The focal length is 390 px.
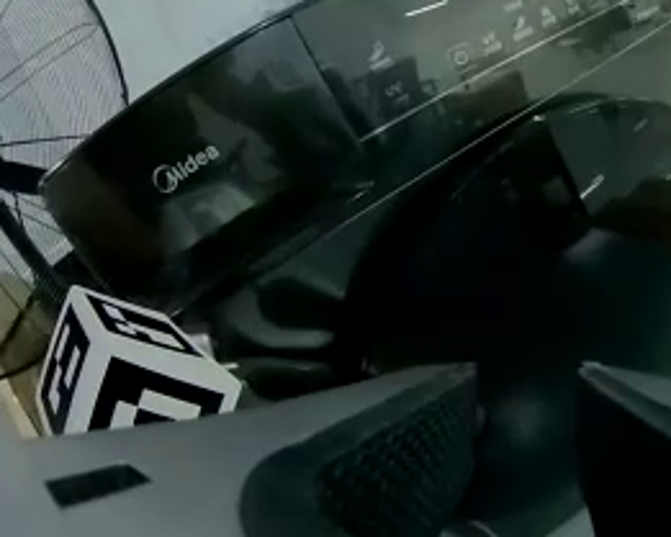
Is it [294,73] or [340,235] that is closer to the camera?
[294,73]

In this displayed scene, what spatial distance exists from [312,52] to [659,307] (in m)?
0.434

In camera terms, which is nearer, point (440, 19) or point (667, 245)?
point (440, 19)

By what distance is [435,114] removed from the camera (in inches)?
9.37

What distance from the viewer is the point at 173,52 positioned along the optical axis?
0.834 meters

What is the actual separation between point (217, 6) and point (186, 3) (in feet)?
0.225

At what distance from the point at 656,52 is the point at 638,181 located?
0.132 meters

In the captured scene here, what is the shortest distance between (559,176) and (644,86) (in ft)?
0.464

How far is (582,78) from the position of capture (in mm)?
235

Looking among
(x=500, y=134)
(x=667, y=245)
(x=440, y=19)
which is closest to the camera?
(x=440, y=19)

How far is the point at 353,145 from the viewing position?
24.4 cm

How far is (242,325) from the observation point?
298mm

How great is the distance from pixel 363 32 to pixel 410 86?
4.4 cm

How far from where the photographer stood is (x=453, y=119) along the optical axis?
24.0 centimetres

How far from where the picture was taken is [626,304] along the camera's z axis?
325 millimetres

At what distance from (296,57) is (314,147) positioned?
55 mm

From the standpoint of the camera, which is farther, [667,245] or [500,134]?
[667,245]

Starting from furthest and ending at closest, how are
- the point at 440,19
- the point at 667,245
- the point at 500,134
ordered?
the point at 667,245 > the point at 500,134 > the point at 440,19

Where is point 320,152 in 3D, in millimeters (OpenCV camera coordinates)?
(-12, -70, 245)

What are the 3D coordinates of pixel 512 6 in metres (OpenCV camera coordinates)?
(0.107, -0.180, 0.208)

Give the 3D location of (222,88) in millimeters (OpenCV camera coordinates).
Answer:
(-72, -99, 228)

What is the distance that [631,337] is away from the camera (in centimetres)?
35.0

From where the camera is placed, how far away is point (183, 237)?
0.268m
